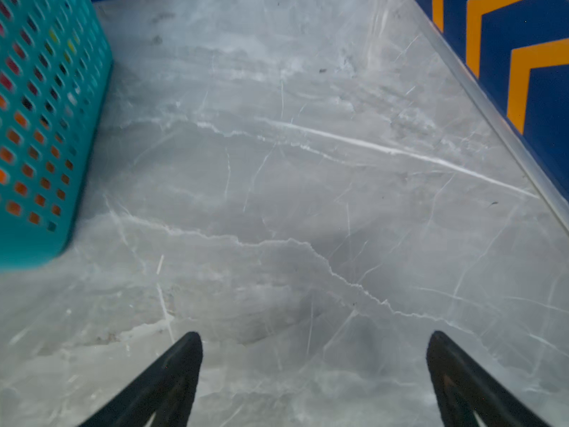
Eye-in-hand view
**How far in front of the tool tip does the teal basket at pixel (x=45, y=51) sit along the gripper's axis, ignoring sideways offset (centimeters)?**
approximately 11.0 centimeters

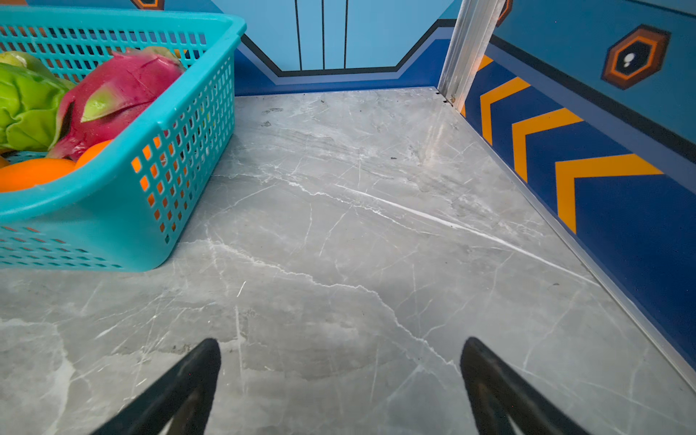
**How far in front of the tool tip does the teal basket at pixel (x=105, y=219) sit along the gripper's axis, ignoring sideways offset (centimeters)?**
approximately 4.7 centimeters

